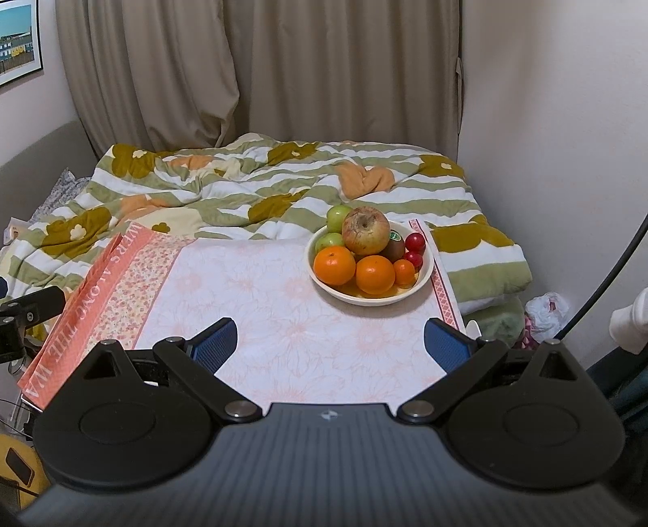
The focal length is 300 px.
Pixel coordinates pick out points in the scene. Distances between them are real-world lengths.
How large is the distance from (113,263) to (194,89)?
42.93 inches

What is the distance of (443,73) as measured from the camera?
4.054 feet

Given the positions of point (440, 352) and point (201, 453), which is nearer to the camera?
point (201, 453)

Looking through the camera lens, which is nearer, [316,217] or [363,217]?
[363,217]

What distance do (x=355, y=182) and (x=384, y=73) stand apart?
0.704 metres

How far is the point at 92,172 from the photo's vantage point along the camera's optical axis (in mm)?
1361

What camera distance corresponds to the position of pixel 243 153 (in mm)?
1309

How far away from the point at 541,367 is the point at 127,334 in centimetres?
50.3

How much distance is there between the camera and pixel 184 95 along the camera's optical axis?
1.259 meters

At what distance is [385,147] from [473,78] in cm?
54.0

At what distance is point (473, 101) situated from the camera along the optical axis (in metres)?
1.128

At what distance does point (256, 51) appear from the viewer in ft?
3.902

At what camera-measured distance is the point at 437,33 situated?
1114 mm

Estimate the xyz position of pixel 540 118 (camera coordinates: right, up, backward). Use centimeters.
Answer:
(66.0, 40.9, -70.4)

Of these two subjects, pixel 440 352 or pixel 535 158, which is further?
pixel 535 158

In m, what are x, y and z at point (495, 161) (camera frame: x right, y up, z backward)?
(0.664, 0.350, -1.038)

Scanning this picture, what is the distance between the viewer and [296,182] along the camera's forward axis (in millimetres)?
1077

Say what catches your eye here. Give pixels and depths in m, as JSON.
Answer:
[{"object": "kiwi", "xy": [394, 247], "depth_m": 0.464}, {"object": "bowl", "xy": [367, 298], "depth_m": 0.427}, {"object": "brownish apple", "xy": [365, 230], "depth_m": 0.423}, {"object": "table", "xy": [292, 324], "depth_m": 0.407}]
